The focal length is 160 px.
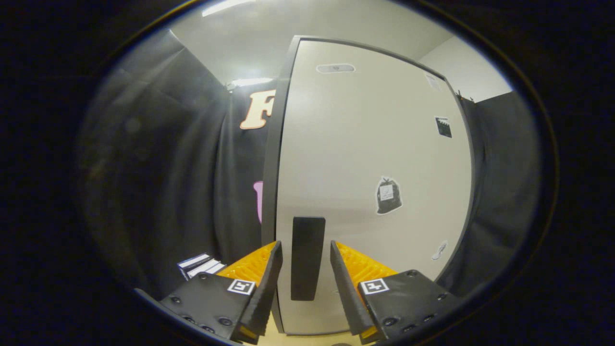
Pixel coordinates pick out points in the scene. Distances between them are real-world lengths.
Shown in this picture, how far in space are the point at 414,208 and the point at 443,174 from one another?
7.6 cm

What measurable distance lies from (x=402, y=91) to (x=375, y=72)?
5.3 cm

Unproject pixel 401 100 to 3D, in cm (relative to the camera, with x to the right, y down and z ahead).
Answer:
(12.6, -12.8, 17.0)

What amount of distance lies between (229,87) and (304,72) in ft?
2.956

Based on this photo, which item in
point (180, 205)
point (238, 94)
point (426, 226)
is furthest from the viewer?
point (238, 94)

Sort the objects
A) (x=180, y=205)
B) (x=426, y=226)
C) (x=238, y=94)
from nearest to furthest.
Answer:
1. (x=426, y=226)
2. (x=180, y=205)
3. (x=238, y=94)

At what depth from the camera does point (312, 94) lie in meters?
0.169

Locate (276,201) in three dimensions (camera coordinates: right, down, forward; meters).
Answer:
(-0.038, 0.028, 0.166)

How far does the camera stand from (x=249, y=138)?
2.290 feet

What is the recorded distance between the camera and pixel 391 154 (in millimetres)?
167

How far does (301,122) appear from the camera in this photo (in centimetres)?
16.8

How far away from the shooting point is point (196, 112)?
55.9 centimetres

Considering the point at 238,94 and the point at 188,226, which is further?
the point at 238,94

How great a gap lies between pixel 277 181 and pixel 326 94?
0.441ft

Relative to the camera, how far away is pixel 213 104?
2.117 feet

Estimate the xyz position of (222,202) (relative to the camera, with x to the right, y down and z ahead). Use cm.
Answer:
(-44.1, 13.1, 67.9)

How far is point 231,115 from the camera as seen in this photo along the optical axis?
72.4 cm

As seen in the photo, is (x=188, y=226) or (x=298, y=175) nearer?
(x=298, y=175)

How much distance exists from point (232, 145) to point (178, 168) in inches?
12.16

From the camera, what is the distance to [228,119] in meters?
0.719

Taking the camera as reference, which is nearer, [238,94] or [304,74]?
[304,74]

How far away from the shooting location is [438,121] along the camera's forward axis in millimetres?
169

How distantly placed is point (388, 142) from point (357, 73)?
12.7 centimetres
